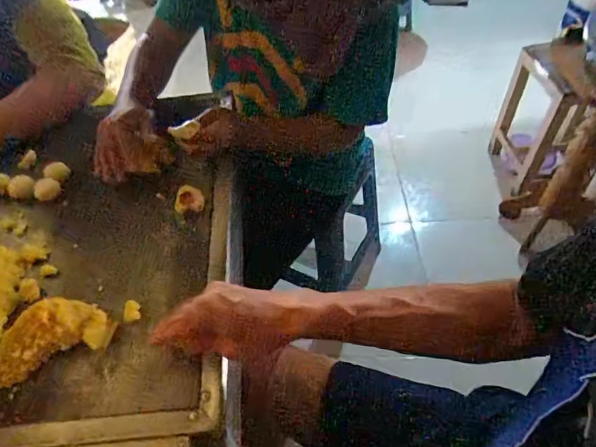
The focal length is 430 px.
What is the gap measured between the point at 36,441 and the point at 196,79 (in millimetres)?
636

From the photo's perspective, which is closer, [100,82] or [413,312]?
[413,312]

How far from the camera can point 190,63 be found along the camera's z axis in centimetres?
80.5

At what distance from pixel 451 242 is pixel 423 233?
0.11m

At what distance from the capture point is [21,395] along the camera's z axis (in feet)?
1.48

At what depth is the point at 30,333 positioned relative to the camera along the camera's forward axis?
1.516 ft

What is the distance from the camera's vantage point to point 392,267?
1581 mm

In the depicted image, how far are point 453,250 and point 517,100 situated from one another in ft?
2.02

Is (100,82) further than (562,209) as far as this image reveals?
No

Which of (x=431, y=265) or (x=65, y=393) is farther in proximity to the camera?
(x=431, y=265)

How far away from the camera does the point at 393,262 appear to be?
157.8 centimetres

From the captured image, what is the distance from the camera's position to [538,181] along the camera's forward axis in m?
1.58

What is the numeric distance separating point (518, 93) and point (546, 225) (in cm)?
53.5

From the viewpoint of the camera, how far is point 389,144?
1.95 meters

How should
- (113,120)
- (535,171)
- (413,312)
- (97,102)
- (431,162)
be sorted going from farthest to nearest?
(431,162) → (535,171) → (97,102) → (113,120) → (413,312)

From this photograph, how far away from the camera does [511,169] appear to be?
1587mm

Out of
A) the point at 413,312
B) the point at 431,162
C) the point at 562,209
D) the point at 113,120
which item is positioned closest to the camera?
the point at 413,312

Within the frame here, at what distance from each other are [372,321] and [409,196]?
1391 mm

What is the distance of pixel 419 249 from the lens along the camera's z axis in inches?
61.86

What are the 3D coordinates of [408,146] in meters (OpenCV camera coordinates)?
(0.502, -0.349, 1.986)

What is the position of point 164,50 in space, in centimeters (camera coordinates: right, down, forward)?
(-25.8, -33.6, 82.8)

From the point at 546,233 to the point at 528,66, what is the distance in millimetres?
585

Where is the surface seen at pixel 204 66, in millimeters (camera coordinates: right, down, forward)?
(-176, -296, 807)
